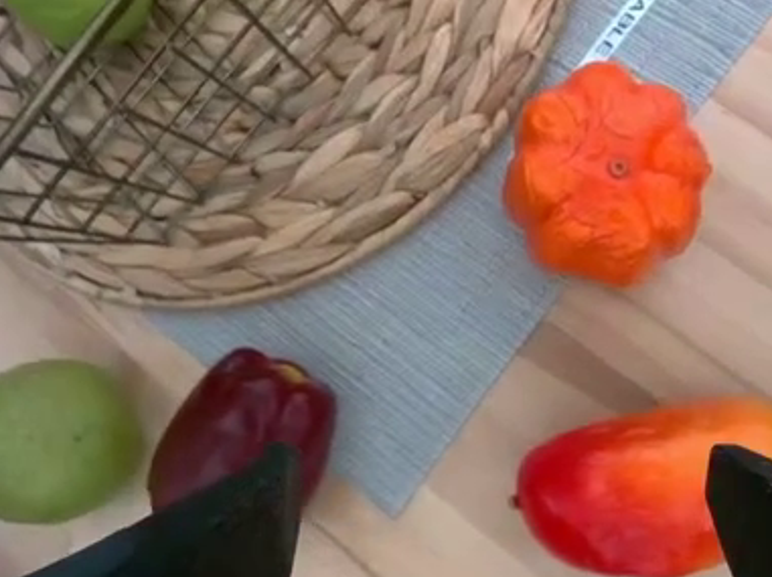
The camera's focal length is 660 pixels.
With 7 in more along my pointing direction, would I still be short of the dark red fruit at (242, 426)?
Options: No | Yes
No
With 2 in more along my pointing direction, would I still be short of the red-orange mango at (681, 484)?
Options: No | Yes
Yes
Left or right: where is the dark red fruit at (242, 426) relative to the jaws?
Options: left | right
left
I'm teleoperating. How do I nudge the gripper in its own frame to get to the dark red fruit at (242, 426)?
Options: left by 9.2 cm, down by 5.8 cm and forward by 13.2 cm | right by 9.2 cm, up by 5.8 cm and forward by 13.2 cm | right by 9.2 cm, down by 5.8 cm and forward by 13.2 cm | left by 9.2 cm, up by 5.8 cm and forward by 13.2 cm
left by 9.2 cm, down by 5.8 cm and forward by 13.2 cm
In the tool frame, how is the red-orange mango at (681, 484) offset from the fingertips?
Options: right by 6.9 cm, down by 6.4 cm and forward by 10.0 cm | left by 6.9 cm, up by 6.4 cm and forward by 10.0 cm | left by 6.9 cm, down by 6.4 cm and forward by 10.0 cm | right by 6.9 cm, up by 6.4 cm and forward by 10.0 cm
right by 6.9 cm, down by 6.4 cm and forward by 10.0 cm
